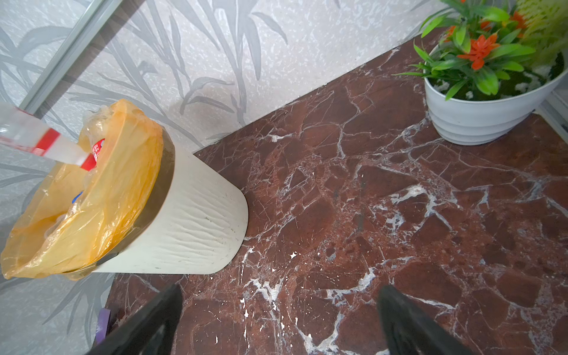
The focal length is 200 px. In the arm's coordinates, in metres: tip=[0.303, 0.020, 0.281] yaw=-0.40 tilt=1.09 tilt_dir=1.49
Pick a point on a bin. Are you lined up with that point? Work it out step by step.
Bin: pixel (190, 221)
Where the gripper would land if lowered vertically: (372, 302)
Error right in the image ≈ -0.244 m
Error up in the image ≈ 0.112 m
Image right, in the arm's axes = (cos(yaw), sin(yaw)) = (cos(-0.40), sin(-0.40)) = (0.921, -0.389)
Image up, in the arm's axes = (-sin(yaw), cos(yaw)) = (0.389, 0.921)
Move = error right × image right + error up × image up = -0.244 × (0.921, -0.389) + 0.112 × (0.389, 0.921) = (-0.181, 0.198) m
Target = tip + move = (0.303, 0.020) + (-0.181, 0.198) = (0.122, 0.218) m
Distance to move = √((-0.181)² + 0.198²) = 0.268 m
Lined up (within 0.02 m)? 0.268 ≥ 0.02, so no
